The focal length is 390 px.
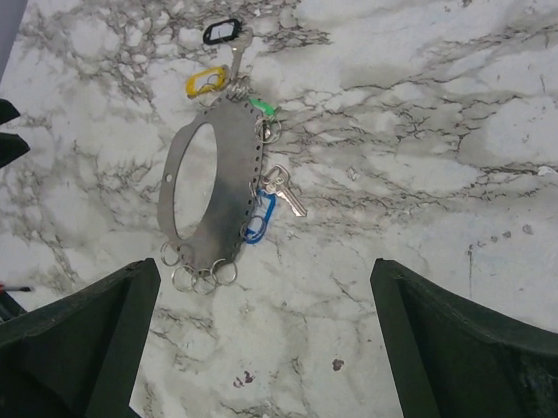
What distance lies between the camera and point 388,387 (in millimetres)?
262

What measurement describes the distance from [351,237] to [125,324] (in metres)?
0.203

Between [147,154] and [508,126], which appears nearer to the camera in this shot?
[508,126]

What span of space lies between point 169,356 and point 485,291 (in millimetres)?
271

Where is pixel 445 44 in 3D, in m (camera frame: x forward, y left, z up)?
(0.283, -0.120, 0.118)

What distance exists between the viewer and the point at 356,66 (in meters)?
0.314

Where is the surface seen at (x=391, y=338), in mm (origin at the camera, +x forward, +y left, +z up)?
(125, -36, -42)

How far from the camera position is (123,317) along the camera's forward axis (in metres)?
0.117

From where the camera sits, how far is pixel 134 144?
430 millimetres

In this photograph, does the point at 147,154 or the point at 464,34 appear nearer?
the point at 464,34

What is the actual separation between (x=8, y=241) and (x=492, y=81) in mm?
591

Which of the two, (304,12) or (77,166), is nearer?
(304,12)

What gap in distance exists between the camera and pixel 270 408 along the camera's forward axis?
0.301 metres

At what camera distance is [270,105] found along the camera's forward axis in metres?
0.349

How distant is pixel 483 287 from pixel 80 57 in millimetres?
532

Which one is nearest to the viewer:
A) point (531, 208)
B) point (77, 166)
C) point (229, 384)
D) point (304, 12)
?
point (531, 208)

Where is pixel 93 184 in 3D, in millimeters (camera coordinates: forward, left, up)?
(454, 216, 28)

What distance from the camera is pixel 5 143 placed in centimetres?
27.3

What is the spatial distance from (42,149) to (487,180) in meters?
0.529

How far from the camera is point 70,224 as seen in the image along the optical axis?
46.3 centimetres

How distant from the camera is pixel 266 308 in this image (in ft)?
1.040

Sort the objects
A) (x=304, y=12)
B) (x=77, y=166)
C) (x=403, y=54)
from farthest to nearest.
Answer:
(x=77, y=166) → (x=304, y=12) → (x=403, y=54)

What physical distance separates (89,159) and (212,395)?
12.14 inches
